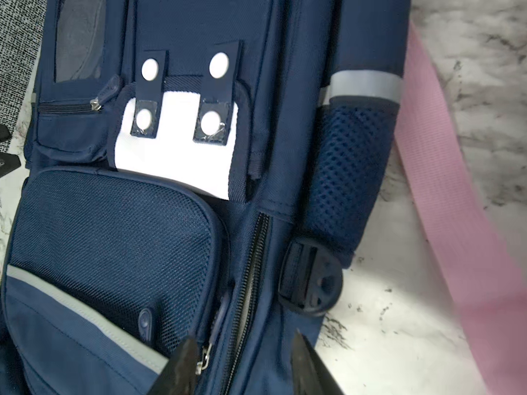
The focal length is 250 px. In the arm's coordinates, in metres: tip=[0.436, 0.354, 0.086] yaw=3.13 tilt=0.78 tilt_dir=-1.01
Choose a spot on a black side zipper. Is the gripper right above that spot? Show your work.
Black side zipper: pixel (246, 304)
Where the gripper would land: (279, 333)
Offset right in the image ~ -0.013 m
Offset up in the image ~ 0.014 m
Image right, in the arm's axes = (cos(yaw), sin(yaw)) = (cos(3.13), sin(3.13)) = (-1.000, 0.012)
Image up, in the arm's axes = (-sin(yaw), cos(yaw)) = (-0.012, -1.000)
Move = offset right * image right + offset up * image up = -0.013 * (-1.000, 0.012) + 0.014 * (-0.012, -1.000) = (0.013, -0.014) m
Goal = tip + move = (0.436, 0.354) + (0.013, -0.014) = (0.449, 0.340) m
Length of the move = sqrt(0.013**2 + (-0.014)**2) = 0.019 m
Lined up (within 0.02 m)? 0.019 < 0.02, so yes
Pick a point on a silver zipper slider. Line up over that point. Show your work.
Silver zipper slider: pixel (205, 357)
Where the gripper would land: (279, 333)
Offset right in the image ~ -0.037 m
Offset up in the image ~ -0.013 m
Image right, in the arm's axes = (cos(yaw), sin(yaw)) = (cos(3.13), sin(3.13)) = (-1.000, 0.012)
Image up, in the arm's axes = (-sin(yaw), cos(yaw)) = (-0.012, -1.000)
Move = offset right * image right + offset up * image up = -0.037 * (-1.000, 0.012) + (-0.013) * (-0.012, -1.000) = (0.037, 0.013) m
Goal = tip + move = (0.436, 0.354) + (0.037, 0.013) = (0.473, 0.367) m
Length of the move = sqrt(0.037**2 + 0.013**2) = 0.039 m
Lined up to begin with (within 0.02 m)? 0.039 >= 0.02, so no
